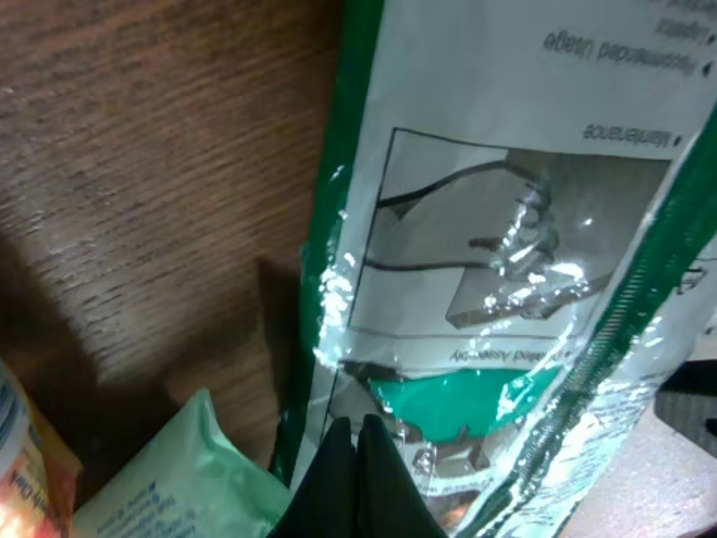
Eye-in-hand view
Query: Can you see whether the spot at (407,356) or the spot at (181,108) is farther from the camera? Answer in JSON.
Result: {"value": "spot at (407,356)"}
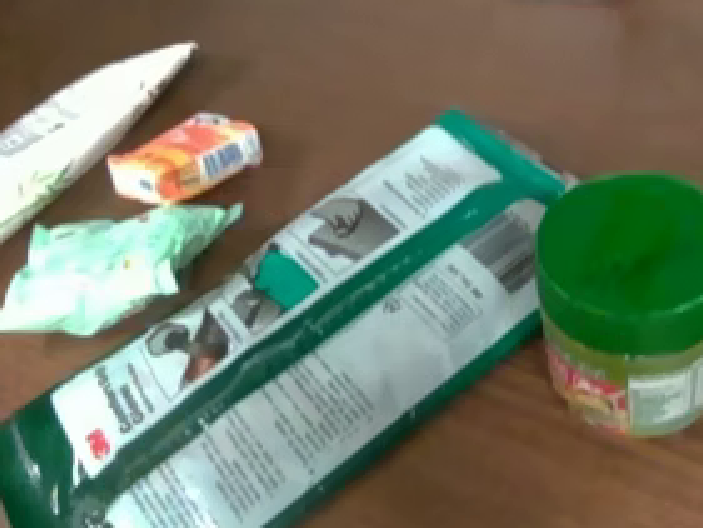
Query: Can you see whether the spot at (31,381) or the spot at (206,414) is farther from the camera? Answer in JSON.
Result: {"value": "spot at (31,381)"}
